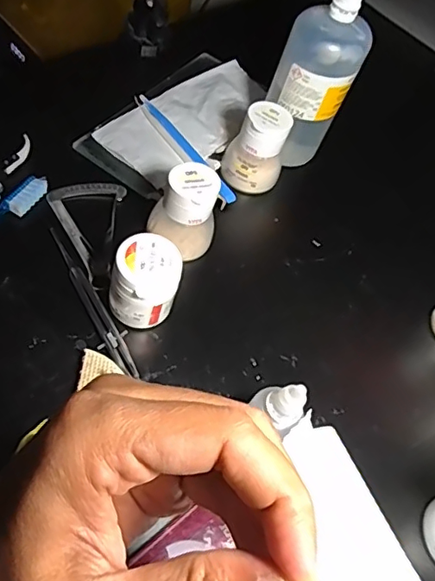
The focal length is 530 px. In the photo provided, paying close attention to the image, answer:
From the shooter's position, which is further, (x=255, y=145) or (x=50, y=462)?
(x=255, y=145)

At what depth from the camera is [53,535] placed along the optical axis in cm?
14.7

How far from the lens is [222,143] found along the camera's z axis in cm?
46.6

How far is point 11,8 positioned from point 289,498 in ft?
2.785

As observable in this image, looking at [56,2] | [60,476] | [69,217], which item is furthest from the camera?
[56,2]

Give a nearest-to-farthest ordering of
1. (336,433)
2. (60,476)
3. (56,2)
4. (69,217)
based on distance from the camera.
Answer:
(60,476)
(336,433)
(69,217)
(56,2)

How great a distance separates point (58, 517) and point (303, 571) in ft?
0.221

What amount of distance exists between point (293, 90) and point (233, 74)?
0.126 meters

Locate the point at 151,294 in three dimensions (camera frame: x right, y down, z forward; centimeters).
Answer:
(-4.3, 0.2, 33.0)

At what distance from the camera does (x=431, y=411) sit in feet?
1.263

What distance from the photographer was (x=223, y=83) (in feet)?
1.689

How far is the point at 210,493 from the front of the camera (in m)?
0.183

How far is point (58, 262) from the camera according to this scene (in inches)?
14.39

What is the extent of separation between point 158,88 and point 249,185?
0.143 meters

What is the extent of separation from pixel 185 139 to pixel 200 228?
112 millimetres

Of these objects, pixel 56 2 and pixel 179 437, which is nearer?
pixel 179 437

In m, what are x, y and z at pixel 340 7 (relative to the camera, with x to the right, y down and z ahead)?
(0.084, -0.201, 0.386)

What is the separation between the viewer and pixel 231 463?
147mm

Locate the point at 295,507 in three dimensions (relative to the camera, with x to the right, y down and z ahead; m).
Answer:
(0.019, 0.057, 0.144)

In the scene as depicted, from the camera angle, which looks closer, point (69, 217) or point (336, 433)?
point (336, 433)

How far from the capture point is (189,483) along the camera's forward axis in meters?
0.182

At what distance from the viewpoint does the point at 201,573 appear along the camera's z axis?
0.488 ft

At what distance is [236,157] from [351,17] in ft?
0.415
